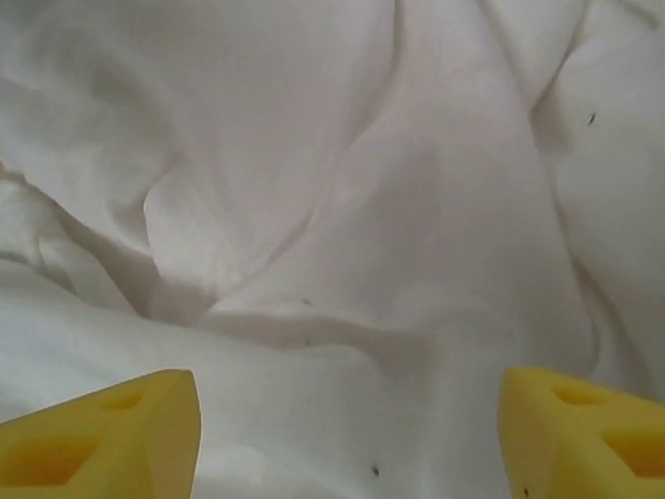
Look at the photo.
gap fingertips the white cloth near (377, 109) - 9 cm
